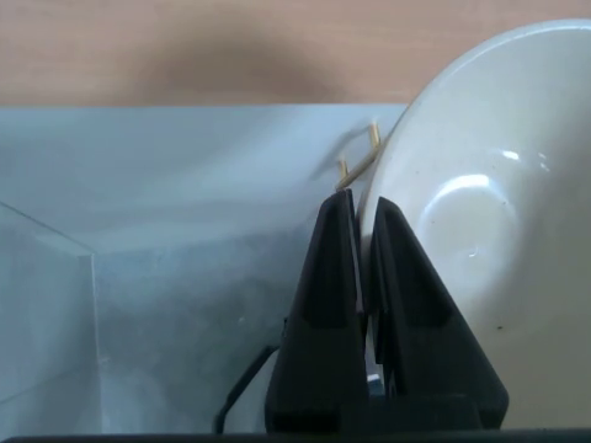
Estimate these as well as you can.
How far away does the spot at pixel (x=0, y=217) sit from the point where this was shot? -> The spot at pixel (x=0, y=217) sits about 504 millimeters away.
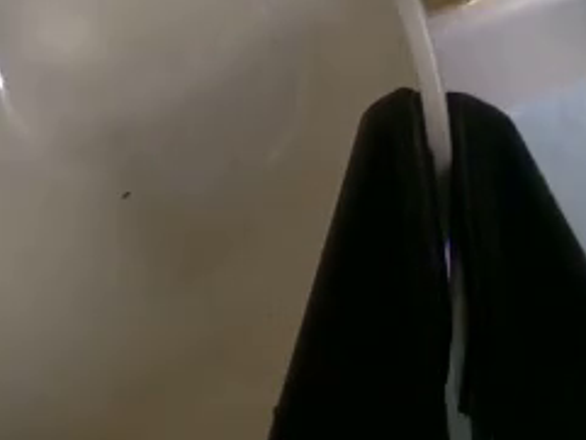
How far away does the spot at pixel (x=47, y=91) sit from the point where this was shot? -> The spot at pixel (x=47, y=91) sits about 200 millimeters away.
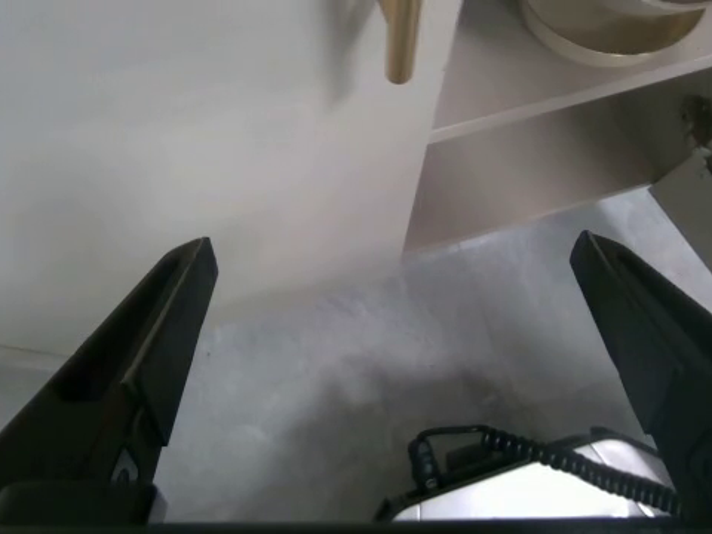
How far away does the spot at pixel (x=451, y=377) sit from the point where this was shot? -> The spot at pixel (x=451, y=377) sits about 719 millimeters away.
